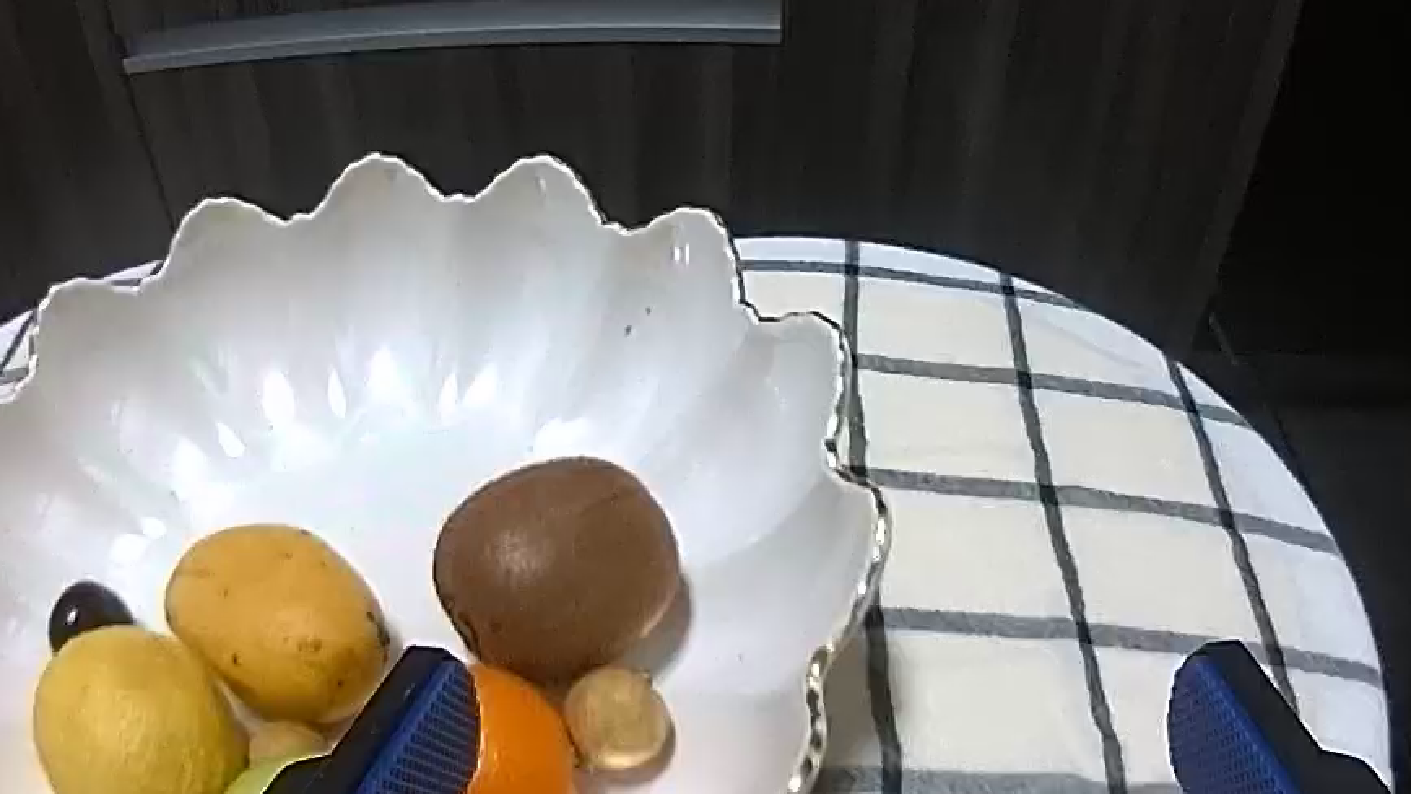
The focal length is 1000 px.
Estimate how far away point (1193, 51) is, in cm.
75.0
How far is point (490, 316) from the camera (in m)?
0.325
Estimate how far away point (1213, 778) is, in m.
0.098
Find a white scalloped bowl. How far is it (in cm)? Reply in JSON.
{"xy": [332, 370], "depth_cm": 31.6}
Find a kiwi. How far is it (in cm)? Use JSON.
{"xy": [558, 562], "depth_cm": 22.8}
